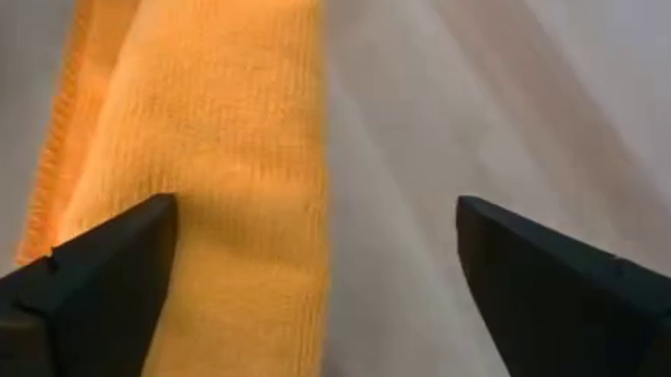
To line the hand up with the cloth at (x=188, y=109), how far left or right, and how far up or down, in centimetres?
left 2.9 cm and up 2.1 cm
